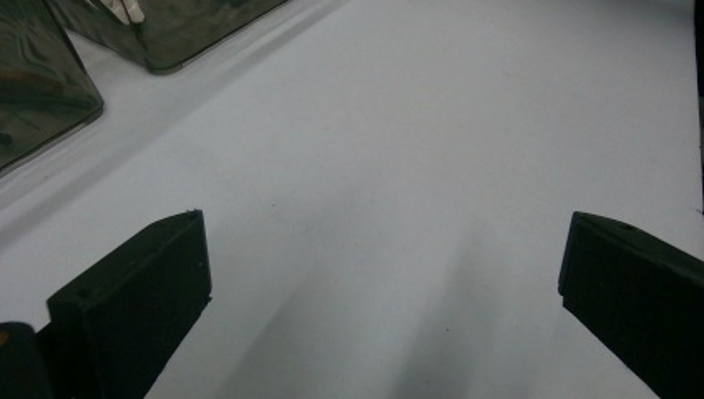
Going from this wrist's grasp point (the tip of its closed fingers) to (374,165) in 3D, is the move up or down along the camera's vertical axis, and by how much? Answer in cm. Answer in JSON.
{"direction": "up", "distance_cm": 2.2}

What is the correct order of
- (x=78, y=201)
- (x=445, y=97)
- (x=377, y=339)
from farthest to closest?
(x=445, y=97) > (x=78, y=201) > (x=377, y=339)

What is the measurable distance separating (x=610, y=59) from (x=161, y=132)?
281 millimetres

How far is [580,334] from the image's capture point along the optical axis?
125mm

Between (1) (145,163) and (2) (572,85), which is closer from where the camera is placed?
(1) (145,163)

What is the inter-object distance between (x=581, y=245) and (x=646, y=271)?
0.048 ft

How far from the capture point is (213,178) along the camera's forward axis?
0.15 metres

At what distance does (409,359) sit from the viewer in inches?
4.52

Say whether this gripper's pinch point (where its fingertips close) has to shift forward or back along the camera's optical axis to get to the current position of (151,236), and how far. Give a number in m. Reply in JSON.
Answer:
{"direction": "back", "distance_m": 0.039}

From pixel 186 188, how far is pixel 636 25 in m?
0.34

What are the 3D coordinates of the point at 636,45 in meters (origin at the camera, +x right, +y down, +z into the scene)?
(0.205, -0.109, 0.255)

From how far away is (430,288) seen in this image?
0.428 feet

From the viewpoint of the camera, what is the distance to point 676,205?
0.17 m

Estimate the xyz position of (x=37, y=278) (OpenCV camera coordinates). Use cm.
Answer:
(-10.5, 2.7, 12.0)

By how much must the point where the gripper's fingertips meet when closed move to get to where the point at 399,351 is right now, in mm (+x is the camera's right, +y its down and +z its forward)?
(5, 43, 4)

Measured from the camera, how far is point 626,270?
0.218 feet

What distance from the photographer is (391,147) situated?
172mm

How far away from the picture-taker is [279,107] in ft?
0.60

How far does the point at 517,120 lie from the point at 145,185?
0.601 ft

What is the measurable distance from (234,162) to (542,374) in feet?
0.46

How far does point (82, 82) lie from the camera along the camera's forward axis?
15.6cm

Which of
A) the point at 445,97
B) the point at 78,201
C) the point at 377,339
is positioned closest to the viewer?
the point at 377,339

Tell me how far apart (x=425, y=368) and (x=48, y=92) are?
180 mm

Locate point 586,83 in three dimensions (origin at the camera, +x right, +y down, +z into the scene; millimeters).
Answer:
(146, -71, 220)

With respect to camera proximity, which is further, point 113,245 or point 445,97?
point 445,97

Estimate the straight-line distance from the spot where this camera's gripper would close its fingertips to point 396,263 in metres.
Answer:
0.03

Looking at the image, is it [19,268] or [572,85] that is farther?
[572,85]
